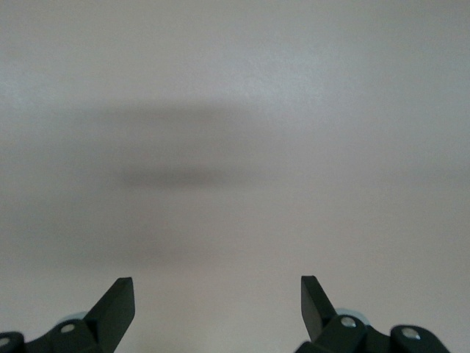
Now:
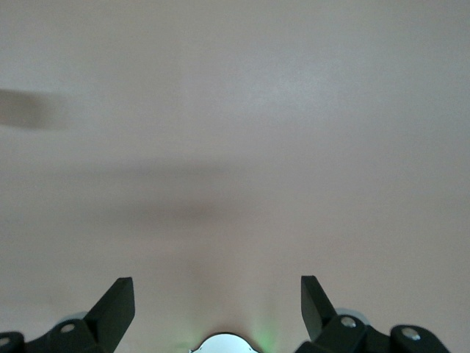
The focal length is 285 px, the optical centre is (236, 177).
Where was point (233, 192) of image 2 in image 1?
[187, 268]
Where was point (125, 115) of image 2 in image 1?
[49, 181]
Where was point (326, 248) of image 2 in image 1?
[295, 327]
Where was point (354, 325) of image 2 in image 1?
on the gripper
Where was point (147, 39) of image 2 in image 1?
[70, 88]
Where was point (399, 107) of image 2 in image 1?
[386, 176]
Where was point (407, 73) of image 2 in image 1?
[397, 136]
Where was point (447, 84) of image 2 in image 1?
[444, 149]
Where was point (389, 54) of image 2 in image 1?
[377, 113]
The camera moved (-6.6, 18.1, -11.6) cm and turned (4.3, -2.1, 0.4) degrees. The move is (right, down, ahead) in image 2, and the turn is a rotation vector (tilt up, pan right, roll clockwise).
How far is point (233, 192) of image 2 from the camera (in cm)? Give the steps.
Same point in image 1: (187, 268)
Lens distortion: small
With the camera's turn undone = (187, 268) rotated by (-4.3, 2.1, -0.4) degrees = (197, 292)
Disparity in y = 292 - 192 = 100 px
Pixels from centre = 292 - 177 = 115 px
Depth = (focal length * move down - pixels from centre * move ahead) / disparity = (285 * 18.1 - 115 * (-11.6)) / 100 = (5158.5 - (-1334)) / 100 = 6492.5 / 100 = 64.9 cm
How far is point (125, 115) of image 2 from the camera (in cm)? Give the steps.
Same point in image 1: (49, 181)
Lens distortion: small
With the camera's turn undone = (49, 181) rotated by (-4.3, 2.1, -0.4) degrees = (63, 203)
Disparity in y = 203 - 115 = 88 px
Pixels from centre = 203 - 177 = 26 px
Depth = (focal length * move down - pixels from centre * move ahead) / disparity = (285 * 18.1 - 26 * (-11.6)) / 88 = (5158.5 - (-301.6)) / 88 = 5460.1 / 88 = 62.0 cm
